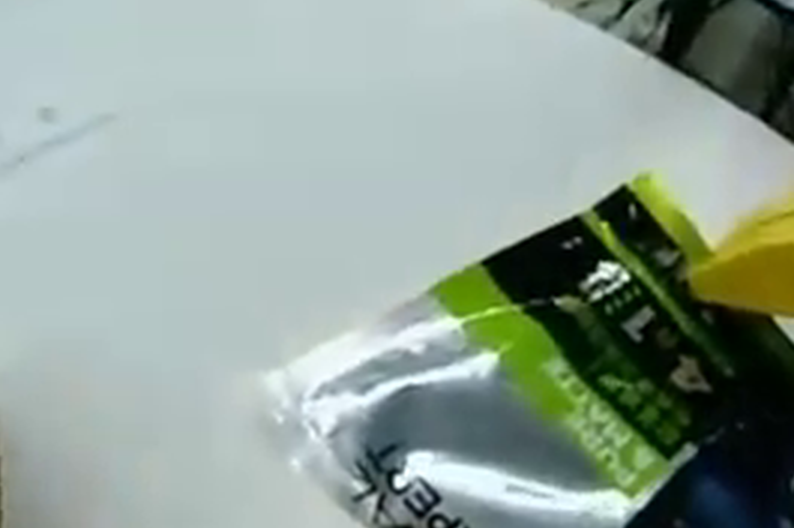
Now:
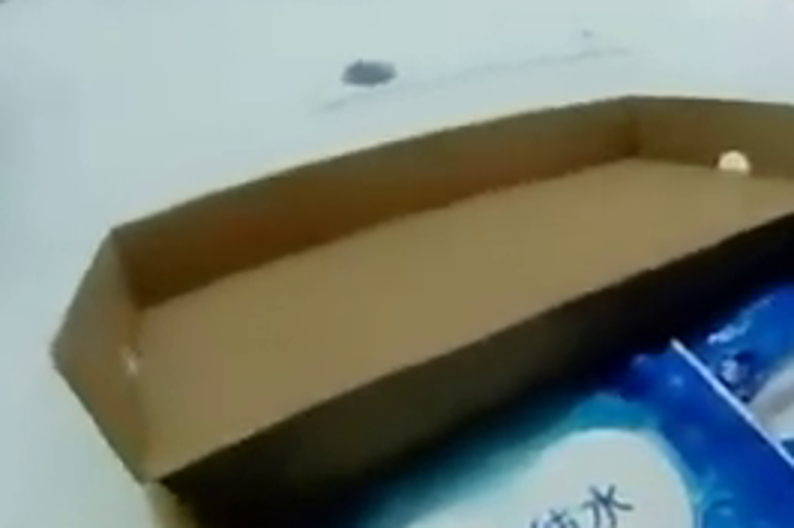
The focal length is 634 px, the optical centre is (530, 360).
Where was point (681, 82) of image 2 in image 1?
[141, 163]
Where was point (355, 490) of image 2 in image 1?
out of view
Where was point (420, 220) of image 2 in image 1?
out of view
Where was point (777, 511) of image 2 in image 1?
out of view
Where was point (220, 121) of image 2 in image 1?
out of view
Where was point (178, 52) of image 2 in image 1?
out of view
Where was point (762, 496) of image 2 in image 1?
out of view
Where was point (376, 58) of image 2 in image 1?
out of view
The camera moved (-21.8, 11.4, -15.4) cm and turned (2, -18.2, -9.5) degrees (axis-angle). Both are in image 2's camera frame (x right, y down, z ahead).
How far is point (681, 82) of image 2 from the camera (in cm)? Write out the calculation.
In image 1: (141, 163)
Lens distortion: too large to triangulate
Depth by eye ≈ 48.7 cm
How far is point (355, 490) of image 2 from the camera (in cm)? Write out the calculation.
In image 1: out of view, so can't triangulate
Depth by eye ≈ 19.1 cm
